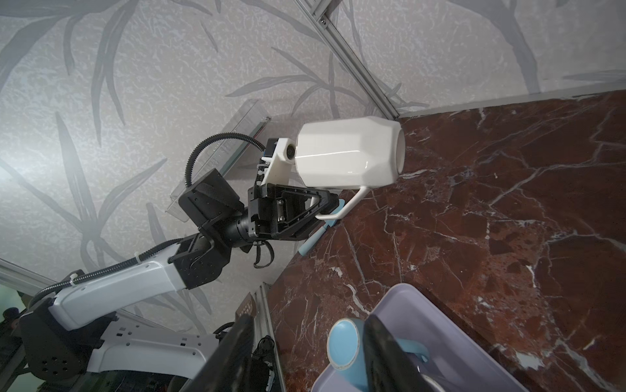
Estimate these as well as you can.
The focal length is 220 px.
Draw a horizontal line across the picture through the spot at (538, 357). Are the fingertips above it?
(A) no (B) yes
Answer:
B
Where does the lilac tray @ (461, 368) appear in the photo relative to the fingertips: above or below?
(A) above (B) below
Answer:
B
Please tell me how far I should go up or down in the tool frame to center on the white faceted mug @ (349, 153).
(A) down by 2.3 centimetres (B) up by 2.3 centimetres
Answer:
B
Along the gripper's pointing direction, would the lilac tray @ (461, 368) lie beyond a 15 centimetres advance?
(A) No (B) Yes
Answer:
A
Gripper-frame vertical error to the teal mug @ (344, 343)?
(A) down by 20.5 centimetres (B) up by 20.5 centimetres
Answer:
A
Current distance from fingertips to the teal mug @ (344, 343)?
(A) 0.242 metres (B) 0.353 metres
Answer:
A
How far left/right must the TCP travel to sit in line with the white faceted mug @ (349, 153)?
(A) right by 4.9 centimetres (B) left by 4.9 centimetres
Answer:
A
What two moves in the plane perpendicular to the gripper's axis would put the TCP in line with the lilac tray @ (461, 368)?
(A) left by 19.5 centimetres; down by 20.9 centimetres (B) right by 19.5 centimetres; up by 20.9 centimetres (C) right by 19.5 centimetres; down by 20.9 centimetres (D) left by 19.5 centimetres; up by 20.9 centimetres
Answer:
C
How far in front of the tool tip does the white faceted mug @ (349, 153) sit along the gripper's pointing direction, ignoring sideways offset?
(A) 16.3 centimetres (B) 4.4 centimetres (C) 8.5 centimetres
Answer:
A
